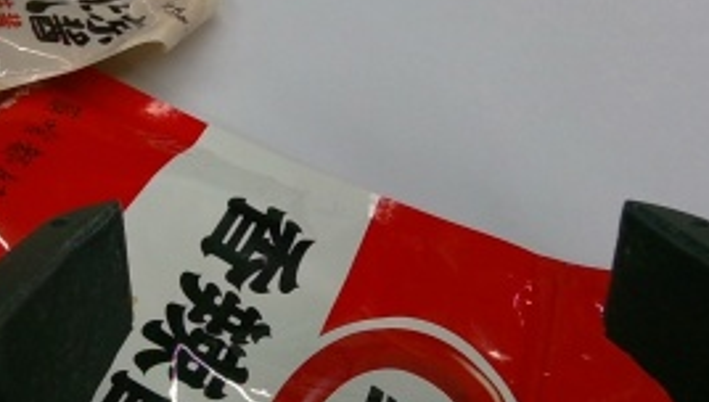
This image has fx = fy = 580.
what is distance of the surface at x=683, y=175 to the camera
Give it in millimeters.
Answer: 211
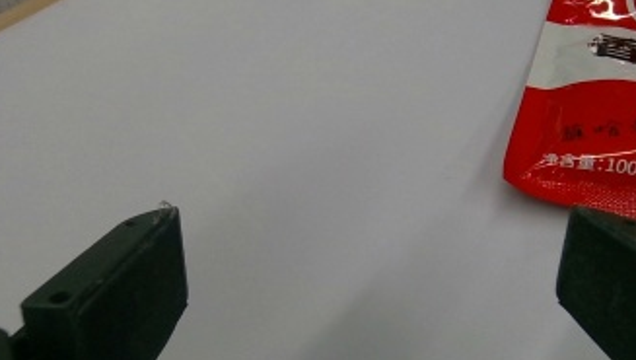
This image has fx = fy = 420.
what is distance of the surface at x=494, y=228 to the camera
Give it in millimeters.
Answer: 162
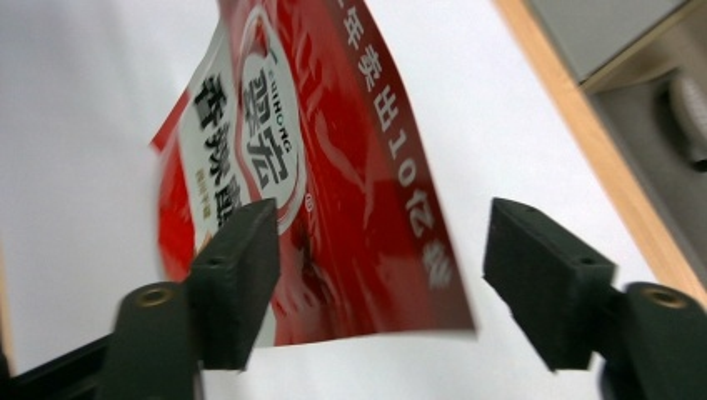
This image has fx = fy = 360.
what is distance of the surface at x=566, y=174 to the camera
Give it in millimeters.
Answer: 371
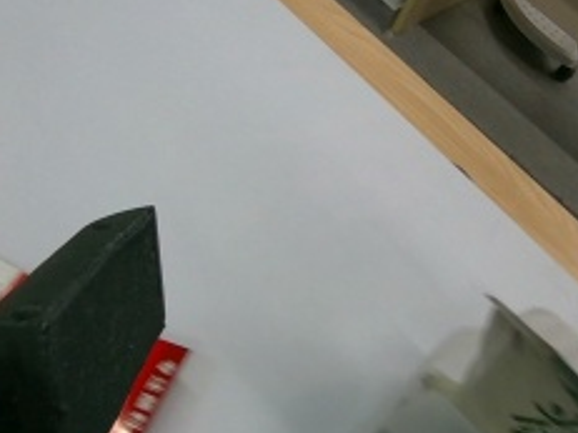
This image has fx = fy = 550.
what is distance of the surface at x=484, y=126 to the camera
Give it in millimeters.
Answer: 1493
